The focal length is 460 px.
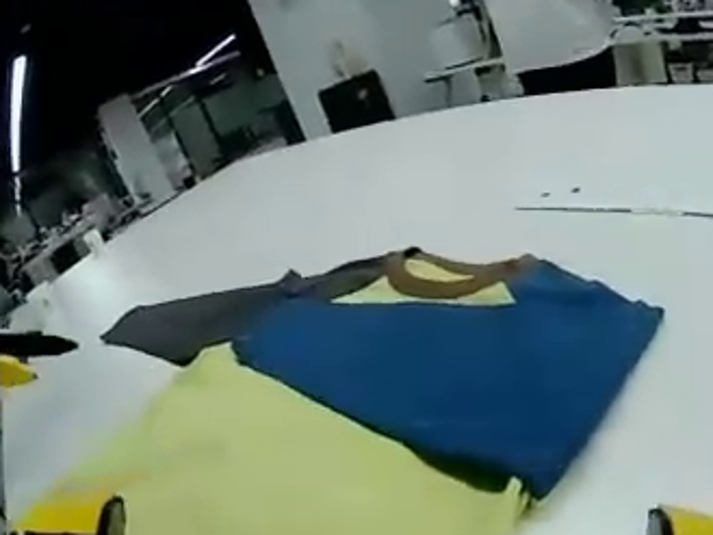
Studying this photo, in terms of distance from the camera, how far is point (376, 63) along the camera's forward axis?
2.606 m

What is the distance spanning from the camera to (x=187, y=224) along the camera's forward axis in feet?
3.571

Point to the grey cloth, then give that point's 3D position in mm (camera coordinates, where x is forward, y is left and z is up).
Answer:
(191, 323), at (499, 190, -63)

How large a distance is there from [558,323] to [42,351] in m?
0.512

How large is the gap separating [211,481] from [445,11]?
3.393 metres

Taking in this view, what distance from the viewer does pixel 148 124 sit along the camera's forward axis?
204.77 inches

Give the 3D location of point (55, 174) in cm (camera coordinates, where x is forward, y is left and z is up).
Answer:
(467.8, 372.5, 119.8)

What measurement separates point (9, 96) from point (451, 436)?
17.546 feet

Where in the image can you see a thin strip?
(666,206)

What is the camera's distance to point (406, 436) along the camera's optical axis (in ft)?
0.743

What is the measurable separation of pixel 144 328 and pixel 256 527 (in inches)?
16.33

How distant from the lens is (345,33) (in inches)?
103.29

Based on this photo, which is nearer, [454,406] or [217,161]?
[454,406]

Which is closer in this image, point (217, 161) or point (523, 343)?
point (523, 343)

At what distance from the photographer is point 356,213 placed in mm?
627

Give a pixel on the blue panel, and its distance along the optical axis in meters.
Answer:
(473, 367), 0.257 meters

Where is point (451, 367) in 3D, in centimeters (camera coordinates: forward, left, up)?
(26.5, -5.7, -6.0)

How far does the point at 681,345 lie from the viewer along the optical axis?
210 millimetres

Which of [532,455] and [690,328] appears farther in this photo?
[690,328]

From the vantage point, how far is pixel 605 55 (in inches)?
46.92
